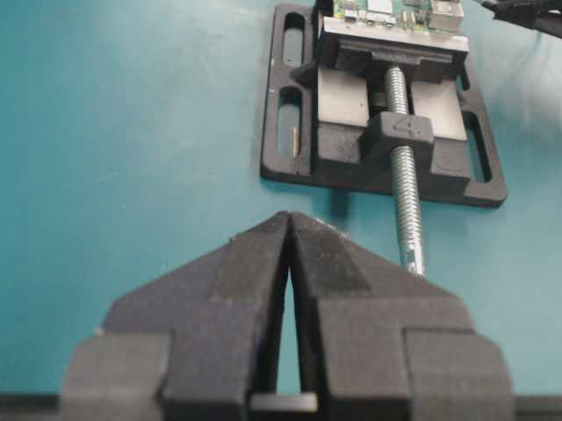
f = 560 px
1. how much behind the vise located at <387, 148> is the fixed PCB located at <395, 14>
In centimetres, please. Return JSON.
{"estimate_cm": 6.5}
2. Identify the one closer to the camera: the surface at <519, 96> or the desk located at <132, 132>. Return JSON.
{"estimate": "desk located at <132, 132>"}
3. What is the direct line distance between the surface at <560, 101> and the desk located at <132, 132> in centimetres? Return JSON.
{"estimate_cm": 34.5}
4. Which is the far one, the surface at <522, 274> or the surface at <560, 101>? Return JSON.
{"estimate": "surface at <560, 101>"}
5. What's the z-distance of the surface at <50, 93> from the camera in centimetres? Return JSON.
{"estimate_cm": 38.0}
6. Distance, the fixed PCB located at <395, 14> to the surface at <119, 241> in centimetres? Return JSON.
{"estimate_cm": 24.7}
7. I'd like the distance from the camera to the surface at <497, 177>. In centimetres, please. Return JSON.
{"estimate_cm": 37.7}
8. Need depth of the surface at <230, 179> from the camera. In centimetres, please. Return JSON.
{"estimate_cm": 35.7}
